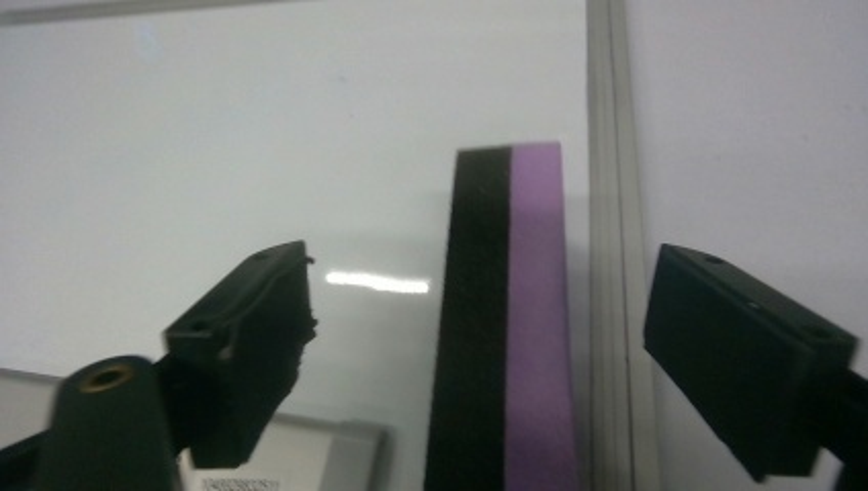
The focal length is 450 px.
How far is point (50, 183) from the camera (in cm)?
22.8
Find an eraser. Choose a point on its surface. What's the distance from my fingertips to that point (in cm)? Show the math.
Where the fingertips would meet: at (468, 271), depth ≈ 11.2 cm
Eraser: at (508, 316), depth ≈ 9.8 cm
Ahead = object depth − fingertip depth = 9.8 − 11.2 = -1.4 cm
Right of the fingertips ≈ 0.8 cm
Down from the fingertips ≈ 0.9 cm
Distance = √(ahead² + right² + down²) = √((-1.4)² + 0.8² + 0.9²) = 1.8 cm
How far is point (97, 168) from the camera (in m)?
0.23
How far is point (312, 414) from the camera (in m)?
0.15
